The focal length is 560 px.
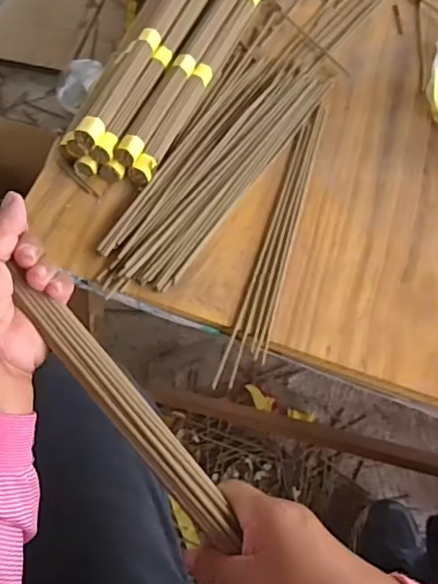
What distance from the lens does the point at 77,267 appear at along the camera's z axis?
0.505 metres

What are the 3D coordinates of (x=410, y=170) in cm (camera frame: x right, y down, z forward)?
(18.8, -12.0, 61.6)

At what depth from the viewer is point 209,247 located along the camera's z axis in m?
0.535

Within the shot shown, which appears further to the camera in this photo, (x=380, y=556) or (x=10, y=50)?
(x=10, y=50)

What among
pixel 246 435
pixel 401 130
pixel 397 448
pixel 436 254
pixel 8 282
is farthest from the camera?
pixel 246 435

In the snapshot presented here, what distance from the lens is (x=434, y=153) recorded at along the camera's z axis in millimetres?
631

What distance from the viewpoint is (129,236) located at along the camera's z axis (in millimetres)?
520

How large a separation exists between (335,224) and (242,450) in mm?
431

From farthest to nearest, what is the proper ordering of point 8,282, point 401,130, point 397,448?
point 397,448
point 401,130
point 8,282

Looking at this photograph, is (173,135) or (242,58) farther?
(242,58)

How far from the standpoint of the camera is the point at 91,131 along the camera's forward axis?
0.521 meters

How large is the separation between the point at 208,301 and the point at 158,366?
0.432m

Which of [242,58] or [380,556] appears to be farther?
[380,556]

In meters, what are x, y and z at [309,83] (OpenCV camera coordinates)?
(0.093, -0.224, 0.652)

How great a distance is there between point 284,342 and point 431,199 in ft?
0.739

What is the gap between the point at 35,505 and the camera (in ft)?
1.027

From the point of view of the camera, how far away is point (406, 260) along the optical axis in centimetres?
55.7

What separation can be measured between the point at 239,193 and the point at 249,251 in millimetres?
68

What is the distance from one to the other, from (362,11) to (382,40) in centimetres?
5.1

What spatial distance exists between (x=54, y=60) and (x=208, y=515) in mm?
1203

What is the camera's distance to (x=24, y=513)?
0.300m

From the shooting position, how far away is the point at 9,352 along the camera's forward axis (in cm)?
30.0

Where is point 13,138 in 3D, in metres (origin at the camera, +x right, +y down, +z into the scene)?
(-0.257, -0.189, 0.680)
